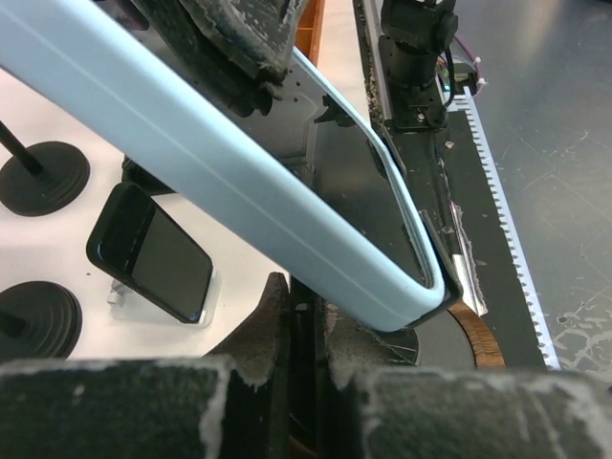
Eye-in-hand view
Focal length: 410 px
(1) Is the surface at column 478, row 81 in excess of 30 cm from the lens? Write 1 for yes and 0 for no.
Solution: 1
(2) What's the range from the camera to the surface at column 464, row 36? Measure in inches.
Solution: I'd say 25.5 in.
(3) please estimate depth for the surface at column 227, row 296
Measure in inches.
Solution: Around 17.7 in.
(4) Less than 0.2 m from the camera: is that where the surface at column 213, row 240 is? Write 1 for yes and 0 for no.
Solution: 0
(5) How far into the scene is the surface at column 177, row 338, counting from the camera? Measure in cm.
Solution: Estimated at 42.8 cm.
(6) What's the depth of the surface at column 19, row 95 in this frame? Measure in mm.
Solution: The surface at column 19, row 95 sits about 625 mm away.
